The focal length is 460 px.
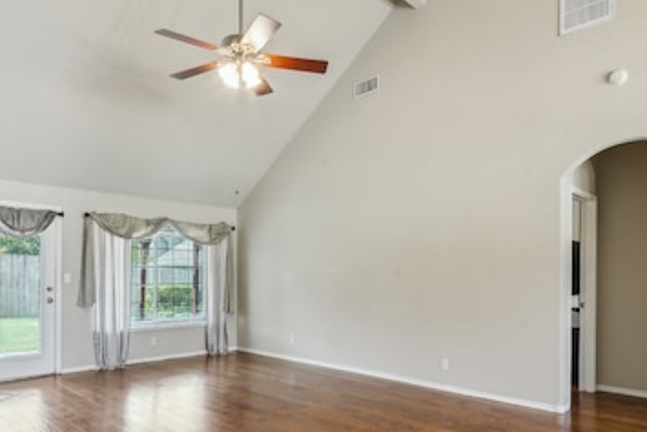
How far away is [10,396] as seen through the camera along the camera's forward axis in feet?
14.7

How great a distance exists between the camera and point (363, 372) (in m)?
5.55

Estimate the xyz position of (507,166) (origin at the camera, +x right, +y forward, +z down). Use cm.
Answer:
(174, 458, -43)

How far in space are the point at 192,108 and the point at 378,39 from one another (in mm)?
2358

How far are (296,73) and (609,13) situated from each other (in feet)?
10.3

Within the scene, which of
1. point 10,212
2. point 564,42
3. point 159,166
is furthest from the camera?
point 159,166

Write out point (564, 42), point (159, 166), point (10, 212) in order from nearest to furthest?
point (564, 42)
point (10, 212)
point (159, 166)

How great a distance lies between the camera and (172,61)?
5023mm

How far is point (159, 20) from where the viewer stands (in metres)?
4.69

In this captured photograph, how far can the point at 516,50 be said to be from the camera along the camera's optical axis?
4665 millimetres

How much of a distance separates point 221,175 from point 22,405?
388 centimetres

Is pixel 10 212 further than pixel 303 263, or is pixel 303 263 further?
pixel 303 263

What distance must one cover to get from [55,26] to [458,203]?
4.10 metres

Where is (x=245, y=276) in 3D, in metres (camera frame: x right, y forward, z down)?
(-1.29, 7.47, 1.03)

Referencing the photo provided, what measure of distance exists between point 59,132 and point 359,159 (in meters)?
3.44

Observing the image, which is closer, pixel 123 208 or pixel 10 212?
pixel 10 212

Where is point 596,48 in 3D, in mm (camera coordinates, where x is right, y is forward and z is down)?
(2280, 4193, -1355)

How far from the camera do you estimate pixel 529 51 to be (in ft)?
15.0

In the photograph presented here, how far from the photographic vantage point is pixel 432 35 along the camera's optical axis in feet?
17.5

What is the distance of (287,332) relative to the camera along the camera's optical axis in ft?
21.8

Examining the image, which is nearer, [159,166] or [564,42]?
[564,42]

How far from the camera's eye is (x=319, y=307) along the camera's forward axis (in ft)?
20.4

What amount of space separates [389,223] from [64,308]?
419cm
